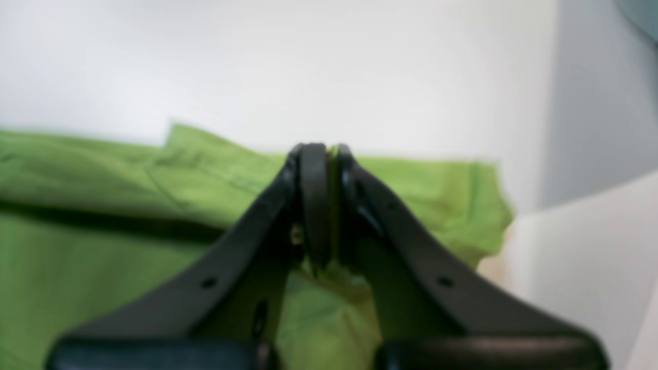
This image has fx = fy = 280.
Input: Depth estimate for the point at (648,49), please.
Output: Around 9.1 inches.
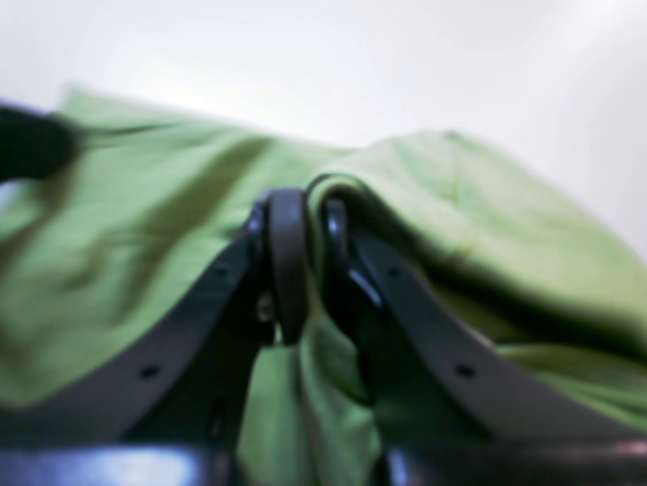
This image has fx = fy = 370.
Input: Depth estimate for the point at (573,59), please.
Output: Around 11.1 inches.
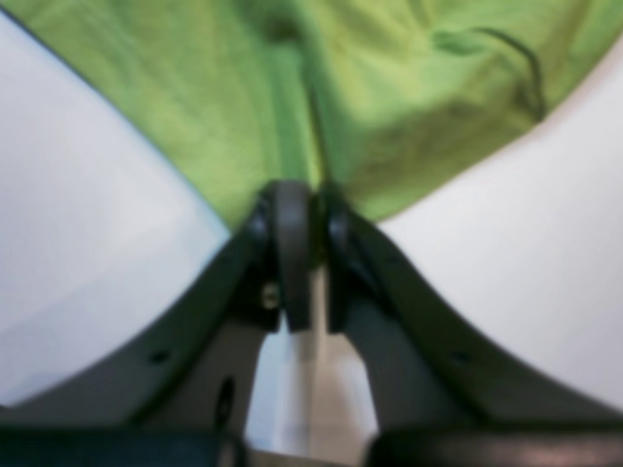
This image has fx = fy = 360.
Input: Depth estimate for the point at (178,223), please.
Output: Around 4.5 inches.
